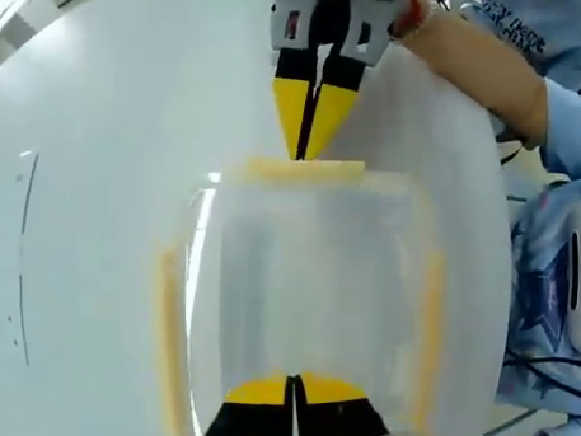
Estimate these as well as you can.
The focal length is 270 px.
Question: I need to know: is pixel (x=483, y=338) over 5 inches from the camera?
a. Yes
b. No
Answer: a

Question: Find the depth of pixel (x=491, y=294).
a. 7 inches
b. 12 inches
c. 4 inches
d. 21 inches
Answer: a

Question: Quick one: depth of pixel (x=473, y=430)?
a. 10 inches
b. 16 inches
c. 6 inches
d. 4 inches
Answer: c

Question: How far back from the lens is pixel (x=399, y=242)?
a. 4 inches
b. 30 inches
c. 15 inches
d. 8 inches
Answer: d

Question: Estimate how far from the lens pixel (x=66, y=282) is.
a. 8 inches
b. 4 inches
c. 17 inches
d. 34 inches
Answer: a

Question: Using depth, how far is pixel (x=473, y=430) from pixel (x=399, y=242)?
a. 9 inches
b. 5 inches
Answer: a

